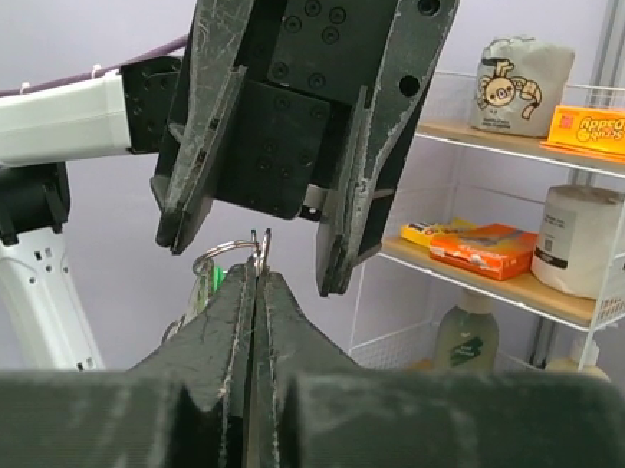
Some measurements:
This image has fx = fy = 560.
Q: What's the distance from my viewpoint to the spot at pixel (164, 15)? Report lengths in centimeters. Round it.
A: 67 cm
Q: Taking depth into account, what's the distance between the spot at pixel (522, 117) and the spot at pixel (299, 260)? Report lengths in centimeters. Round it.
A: 36 cm
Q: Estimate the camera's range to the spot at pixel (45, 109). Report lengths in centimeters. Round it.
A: 39 cm
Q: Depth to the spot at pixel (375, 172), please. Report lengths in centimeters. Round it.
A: 18 cm
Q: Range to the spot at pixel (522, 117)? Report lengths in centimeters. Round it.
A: 69 cm
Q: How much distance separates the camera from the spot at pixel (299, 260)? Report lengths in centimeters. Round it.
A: 84 cm
